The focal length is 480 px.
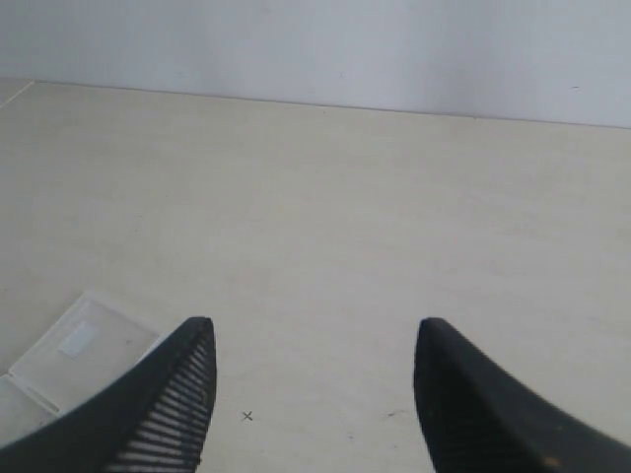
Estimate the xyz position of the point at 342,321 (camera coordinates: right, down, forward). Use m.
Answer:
(0.024, 0.089, 0.421)

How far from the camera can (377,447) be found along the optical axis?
0.35 metres

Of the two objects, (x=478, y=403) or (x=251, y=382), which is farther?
(x=251, y=382)

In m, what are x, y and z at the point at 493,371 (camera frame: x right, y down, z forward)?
(0.033, 0.028, 0.091)

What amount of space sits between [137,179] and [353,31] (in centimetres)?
32.3

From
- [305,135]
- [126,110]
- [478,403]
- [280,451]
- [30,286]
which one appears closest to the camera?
[478,403]

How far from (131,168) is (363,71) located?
0.33 m

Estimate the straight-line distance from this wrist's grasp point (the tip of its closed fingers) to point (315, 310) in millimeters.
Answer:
319

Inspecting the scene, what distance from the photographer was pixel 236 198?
0.56 meters

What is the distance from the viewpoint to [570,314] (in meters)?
0.38

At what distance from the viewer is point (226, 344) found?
430 millimetres

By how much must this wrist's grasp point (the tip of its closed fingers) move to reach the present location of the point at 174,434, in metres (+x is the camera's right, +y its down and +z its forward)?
(-0.025, 0.007, -0.032)

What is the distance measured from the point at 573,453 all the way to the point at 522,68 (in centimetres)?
49.8

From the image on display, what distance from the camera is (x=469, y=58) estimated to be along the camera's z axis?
510 mm

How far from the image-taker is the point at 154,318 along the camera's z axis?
464mm

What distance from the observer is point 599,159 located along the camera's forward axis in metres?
0.48

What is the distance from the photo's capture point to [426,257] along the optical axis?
0.45 meters

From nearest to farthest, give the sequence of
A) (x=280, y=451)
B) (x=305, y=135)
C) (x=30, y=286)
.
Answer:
(x=280, y=451) → (x=30, y=286) → (x=305, y=135)

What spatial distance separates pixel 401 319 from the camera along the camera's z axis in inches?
16.13

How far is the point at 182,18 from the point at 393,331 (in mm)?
482

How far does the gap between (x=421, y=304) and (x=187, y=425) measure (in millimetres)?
341

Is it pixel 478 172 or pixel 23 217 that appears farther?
pixel 23 217

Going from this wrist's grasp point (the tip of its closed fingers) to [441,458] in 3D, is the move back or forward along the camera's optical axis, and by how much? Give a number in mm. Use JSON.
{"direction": "back", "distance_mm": 19}

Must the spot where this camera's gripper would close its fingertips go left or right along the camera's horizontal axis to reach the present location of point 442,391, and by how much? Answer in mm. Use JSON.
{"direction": "right", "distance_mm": 26}

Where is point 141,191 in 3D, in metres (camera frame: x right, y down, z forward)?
(-0.215, -0.034, 0.606)

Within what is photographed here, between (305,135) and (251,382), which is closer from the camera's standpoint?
(251,382)

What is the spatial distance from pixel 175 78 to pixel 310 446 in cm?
56.4
